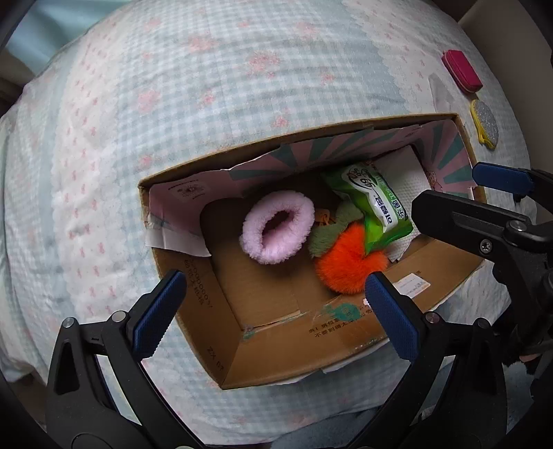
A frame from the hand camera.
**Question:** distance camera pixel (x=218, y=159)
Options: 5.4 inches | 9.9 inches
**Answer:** 5.4 inches

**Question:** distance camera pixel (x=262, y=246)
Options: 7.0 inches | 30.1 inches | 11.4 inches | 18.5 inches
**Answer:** 7.0 inches

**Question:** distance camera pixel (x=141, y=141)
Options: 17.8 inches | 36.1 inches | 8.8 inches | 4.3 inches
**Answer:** 8.8 inches

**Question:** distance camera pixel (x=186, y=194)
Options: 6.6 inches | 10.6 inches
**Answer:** 6.6 inches

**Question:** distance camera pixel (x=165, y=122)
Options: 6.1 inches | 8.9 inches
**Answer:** 8.9 inches

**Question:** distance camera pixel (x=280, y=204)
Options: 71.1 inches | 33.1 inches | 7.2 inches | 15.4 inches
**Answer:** 7.2 inches

